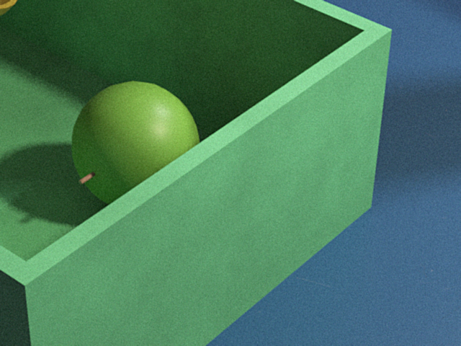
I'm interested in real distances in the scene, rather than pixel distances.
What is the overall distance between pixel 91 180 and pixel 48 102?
128 mm

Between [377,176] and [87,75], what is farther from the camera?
[87,75]

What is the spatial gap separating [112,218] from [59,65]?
32.5 cm

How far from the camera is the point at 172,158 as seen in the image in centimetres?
68.4

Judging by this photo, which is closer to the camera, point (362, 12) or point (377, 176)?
point (377, 176)

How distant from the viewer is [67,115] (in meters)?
0.80

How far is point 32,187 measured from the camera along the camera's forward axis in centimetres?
73.8

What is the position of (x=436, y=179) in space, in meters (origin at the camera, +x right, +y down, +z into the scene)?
(0.123, 0.004, 0.757)

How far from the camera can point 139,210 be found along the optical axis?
1.786 ft

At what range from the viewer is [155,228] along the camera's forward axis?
56.1cm

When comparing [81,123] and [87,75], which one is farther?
[87,75]

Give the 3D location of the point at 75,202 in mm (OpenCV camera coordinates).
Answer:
(-89, 17, 728)

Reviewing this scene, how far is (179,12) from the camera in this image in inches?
29.50

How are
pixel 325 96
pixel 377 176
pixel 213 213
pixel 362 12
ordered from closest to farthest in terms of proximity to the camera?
pixel 213 213 < pixel 325 96 < pixel 377 176 < pixel 362 12

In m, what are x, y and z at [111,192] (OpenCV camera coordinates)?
(-0.065, 0.010, 0.691)

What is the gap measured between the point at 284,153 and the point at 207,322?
93 millimetres

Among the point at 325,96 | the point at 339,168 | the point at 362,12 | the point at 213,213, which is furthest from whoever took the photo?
the point at 362,12

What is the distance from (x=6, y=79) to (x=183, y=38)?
0.14 meters

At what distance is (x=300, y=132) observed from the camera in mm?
630

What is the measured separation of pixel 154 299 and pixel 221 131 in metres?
0.08

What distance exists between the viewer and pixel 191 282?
606mm

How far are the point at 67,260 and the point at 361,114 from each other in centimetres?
21.9

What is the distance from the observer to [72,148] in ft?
2.31
